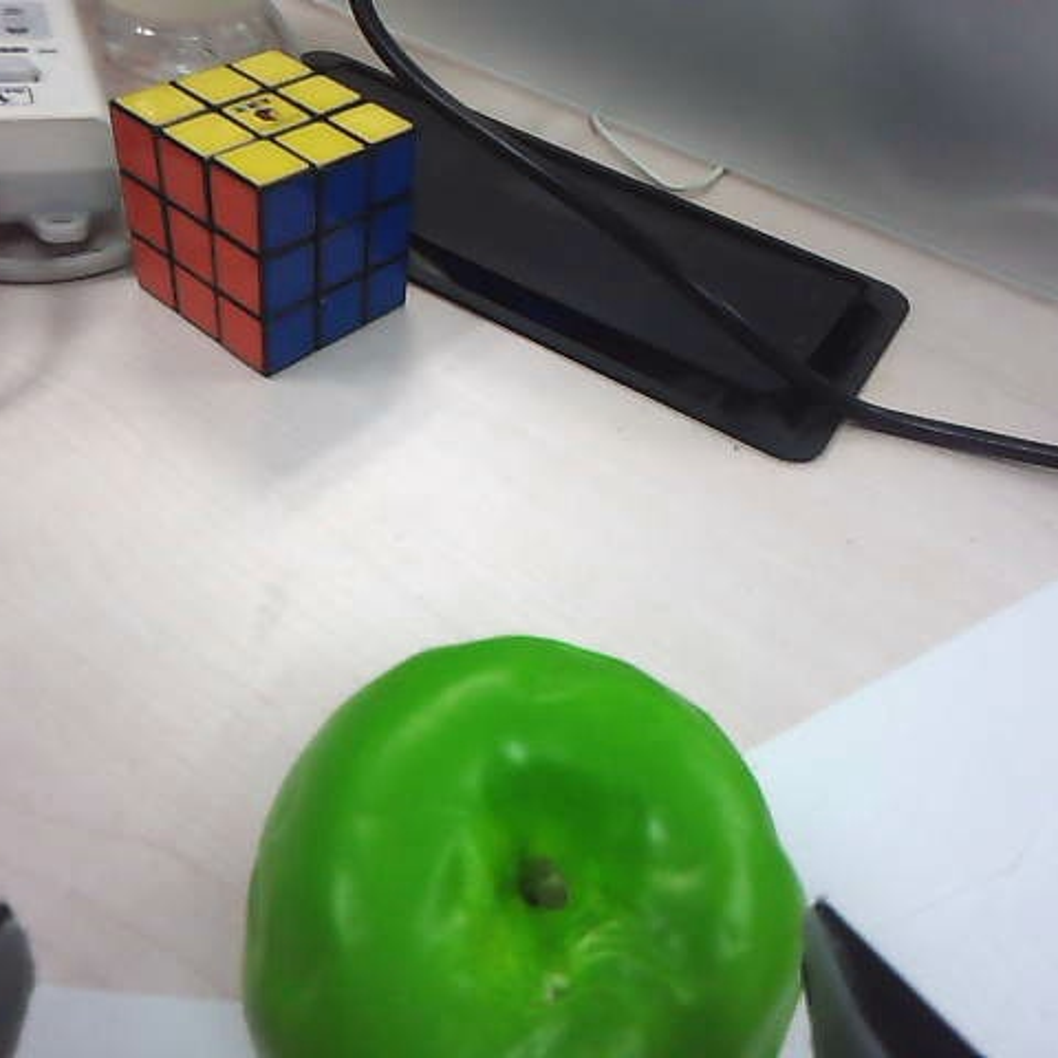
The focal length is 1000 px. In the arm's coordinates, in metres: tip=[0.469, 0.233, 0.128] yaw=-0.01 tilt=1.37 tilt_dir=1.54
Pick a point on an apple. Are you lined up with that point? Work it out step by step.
Apple: pixel (530, 882)
Where the gripper would land if lowered vertically: (397, 1017)
Error right in the picture ≈ 0.015 m
Error up in the picture ≈ 0.017 m
Picture right, in the arm's axes = (cos(yaw), sin(yaw)) = (cos(-0.01), sin(-0.01)) = (1.000, -0.010)
Picture up, in the arm's axes = (-sin(yaw), cos(yaw)) = (0.010, 1.000)
Move = error right · picture right + error up · picture up = 0.015 · (1.000, -0.010) + 0.017 · (0.010, 1.000) = (0.015, 0.017) m
Target = tip + move = (0.469, 0.233) + (0.015, 0.017) = (0.484, 0.250) m
Length of the move = √(0.015² + 0.017²) = 0.023 m
Lined up (within 0.02 m)? 0.023 ≥ 0.02, so no
